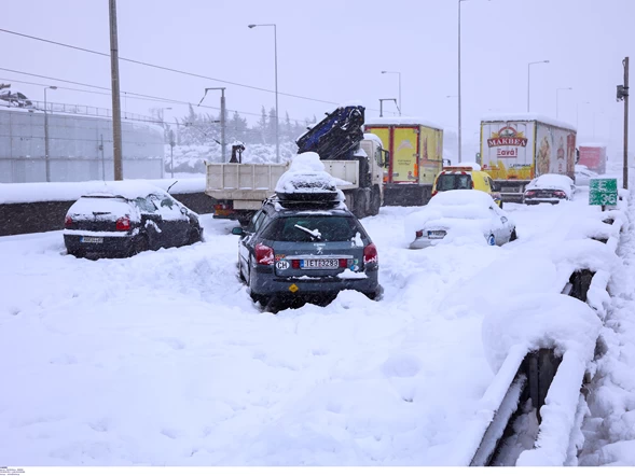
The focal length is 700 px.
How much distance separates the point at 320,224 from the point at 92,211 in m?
6.40

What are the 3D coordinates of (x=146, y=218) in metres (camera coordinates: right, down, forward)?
(-3.49, -0.41, 14.29)

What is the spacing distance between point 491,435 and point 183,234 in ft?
41.3

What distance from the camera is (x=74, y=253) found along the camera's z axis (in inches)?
551

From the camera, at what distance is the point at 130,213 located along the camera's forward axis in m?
13.8

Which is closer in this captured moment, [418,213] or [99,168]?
[418,213]

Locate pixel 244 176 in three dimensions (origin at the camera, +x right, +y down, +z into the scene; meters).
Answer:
(-1.97, -1.67, 18.92)

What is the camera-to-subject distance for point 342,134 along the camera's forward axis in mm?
23127

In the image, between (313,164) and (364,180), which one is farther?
(364,180)

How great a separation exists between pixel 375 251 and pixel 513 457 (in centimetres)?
546

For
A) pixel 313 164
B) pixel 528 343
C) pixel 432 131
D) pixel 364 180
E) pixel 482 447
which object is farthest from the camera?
pixel 432 131

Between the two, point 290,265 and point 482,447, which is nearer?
point 482,447

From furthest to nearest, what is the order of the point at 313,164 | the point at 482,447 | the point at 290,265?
the point at 313,164
the point at 290,265
the point at 482,447

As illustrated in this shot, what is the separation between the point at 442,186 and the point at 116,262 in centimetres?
1318

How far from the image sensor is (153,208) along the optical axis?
48.3ft

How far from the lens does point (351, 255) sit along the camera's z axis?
897 centimetres

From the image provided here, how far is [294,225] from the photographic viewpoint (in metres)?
9.09

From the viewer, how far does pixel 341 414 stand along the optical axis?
191 inches

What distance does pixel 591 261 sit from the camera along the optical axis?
796 centimetres

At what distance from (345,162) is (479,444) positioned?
1812cm

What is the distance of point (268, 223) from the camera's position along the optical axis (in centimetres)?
926

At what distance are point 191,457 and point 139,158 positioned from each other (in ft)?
233

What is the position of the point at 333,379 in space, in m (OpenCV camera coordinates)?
(0.13, 1.16, 5.76)
